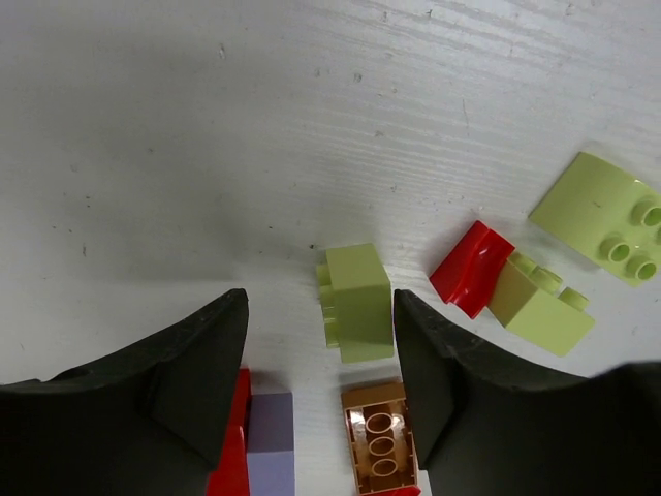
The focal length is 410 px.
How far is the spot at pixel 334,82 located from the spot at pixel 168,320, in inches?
approximately 4 in

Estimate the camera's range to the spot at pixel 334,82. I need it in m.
approximately 0.13 m

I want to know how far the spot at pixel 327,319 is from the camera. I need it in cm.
approximately 14 cm

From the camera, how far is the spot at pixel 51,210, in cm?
approximately 14 cm

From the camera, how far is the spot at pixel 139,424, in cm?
approximately 7 cm

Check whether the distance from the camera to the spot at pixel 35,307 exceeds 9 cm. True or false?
true

